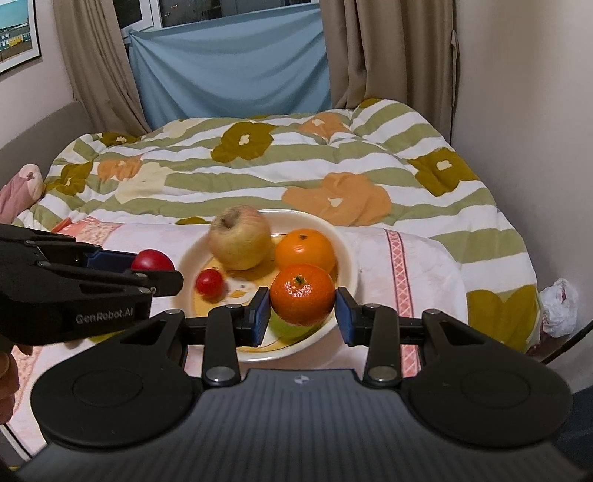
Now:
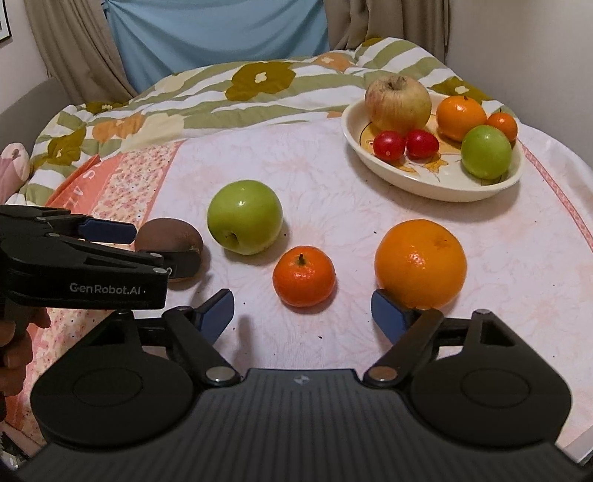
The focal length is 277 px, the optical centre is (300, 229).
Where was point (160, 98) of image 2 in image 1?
[163, 143]
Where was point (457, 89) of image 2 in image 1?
[439, 164]
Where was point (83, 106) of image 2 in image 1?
[100, 136]
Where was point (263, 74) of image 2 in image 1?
[247, 137]
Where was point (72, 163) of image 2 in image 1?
[77, 194]
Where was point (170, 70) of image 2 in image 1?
[183, 112]
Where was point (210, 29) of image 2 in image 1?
[221, 76]
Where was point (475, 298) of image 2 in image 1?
hidden
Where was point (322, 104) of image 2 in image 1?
[287, 178]
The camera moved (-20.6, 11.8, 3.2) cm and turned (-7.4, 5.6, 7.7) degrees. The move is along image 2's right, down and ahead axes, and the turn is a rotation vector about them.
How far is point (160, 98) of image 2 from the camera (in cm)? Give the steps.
Same point in image 1: (163, 143)
Lens distortion: too large to triangulate
Estimated depth ≈ 98.1 cm
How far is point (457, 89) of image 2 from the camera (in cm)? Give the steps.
Same point in image 1: (439, 164)
Lens distortion: too large to triangulate
Estimated depth ≈ 72.9 cm
